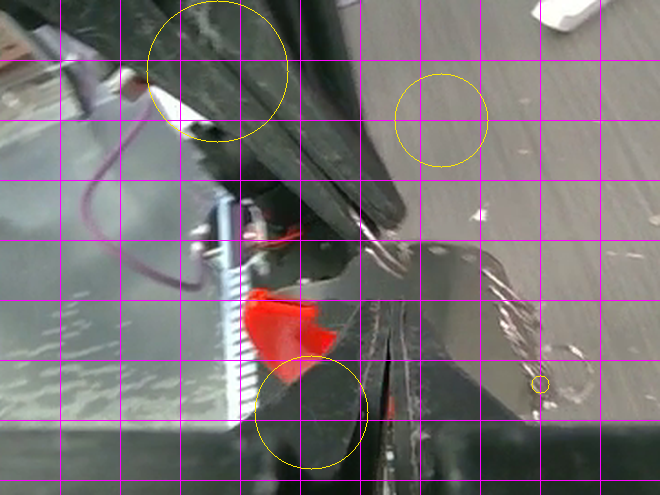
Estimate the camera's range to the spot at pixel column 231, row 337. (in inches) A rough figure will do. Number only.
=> 24
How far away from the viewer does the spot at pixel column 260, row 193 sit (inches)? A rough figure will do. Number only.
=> 23
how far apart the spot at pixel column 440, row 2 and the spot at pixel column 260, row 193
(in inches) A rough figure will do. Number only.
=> 12
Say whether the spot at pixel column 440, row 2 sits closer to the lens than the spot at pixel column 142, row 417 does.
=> no
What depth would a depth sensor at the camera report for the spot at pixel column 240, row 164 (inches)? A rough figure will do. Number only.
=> 21
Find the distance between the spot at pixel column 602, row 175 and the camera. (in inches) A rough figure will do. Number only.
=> 22
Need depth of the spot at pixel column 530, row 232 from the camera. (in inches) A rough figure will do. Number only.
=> 22
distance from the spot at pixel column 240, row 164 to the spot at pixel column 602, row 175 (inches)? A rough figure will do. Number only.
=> 11
